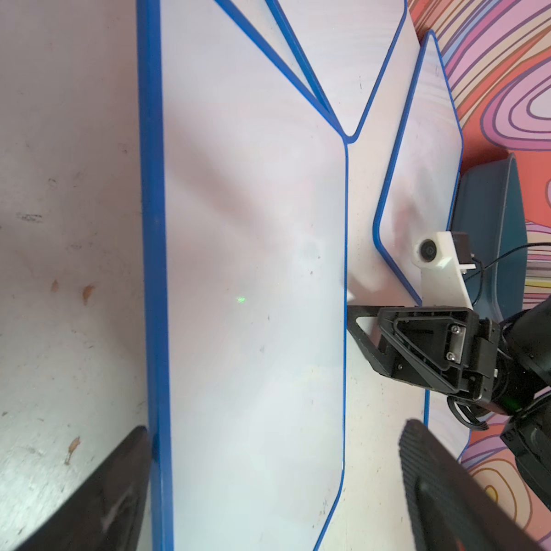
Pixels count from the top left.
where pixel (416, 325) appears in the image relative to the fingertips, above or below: above
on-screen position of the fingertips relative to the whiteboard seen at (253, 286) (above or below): below
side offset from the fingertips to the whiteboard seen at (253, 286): left 0.8 centimeters
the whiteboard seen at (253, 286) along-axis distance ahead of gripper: 11.4 centimeters
